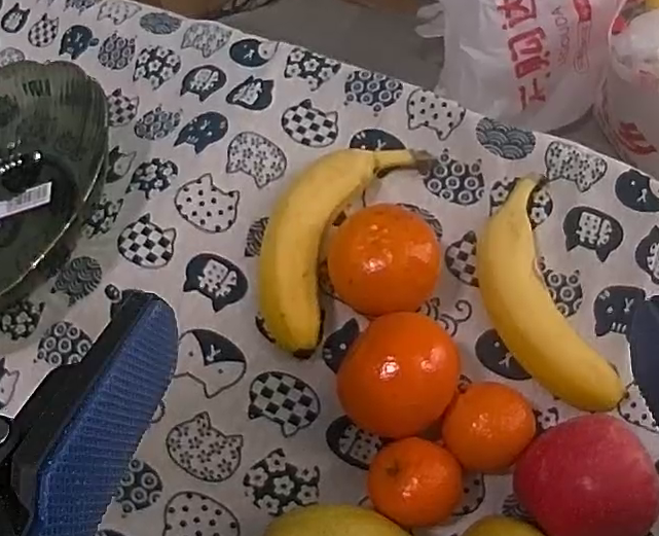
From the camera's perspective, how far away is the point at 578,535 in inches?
10.46

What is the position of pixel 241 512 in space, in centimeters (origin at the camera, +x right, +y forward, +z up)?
(-5.0, 32.8, -13.5)

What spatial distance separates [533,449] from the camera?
0.297m

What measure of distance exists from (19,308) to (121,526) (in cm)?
16.4

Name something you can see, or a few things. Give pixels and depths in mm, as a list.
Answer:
- large red apple (586, 481): 266 mm
- tabletop (249, 509): 329 mm
- big orange (381, 258): 342 mm

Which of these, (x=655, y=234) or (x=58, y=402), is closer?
(x=58, y=402)

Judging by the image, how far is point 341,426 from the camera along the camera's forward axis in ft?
1.155

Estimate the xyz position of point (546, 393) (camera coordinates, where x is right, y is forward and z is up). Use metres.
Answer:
(0.123, 0.351, -0.077)

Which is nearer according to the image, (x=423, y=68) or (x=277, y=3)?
(x=423, y=68)

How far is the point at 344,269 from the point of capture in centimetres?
34.9

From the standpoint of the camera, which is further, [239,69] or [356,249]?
[239,69]

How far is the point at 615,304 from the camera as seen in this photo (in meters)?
0.360

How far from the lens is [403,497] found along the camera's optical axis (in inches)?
11.59

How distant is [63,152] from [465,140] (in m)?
0.309

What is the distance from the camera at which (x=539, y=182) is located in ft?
1.279

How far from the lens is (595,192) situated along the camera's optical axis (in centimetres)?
38.4

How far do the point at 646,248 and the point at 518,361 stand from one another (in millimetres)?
109

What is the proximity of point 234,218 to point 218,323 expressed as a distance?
0.071 m
